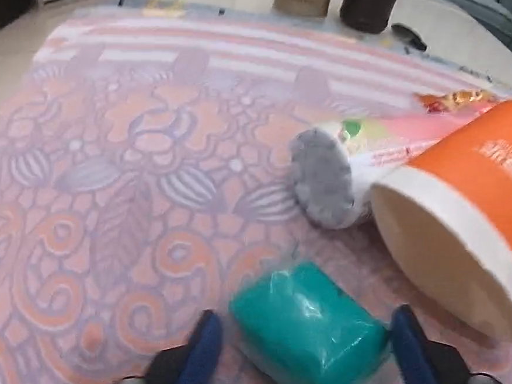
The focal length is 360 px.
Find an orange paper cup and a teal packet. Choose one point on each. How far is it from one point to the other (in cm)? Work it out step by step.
Orange paper cup: at (466, 217), depth ≈ 12.4 cm
Teal packet: at (307, 334), depth ≈ 10.8 cm
Difference in the image plane ≈ 6.9 cm
Depth difference = 12.4 − 10.8 = 1.6 cm
Total distance = √(difference in the image plane² + depth difference²) = √(6.9² + 1.6²) = 7.1 cm
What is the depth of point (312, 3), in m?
0.378
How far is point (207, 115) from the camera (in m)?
0.215
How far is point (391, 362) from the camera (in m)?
0.138
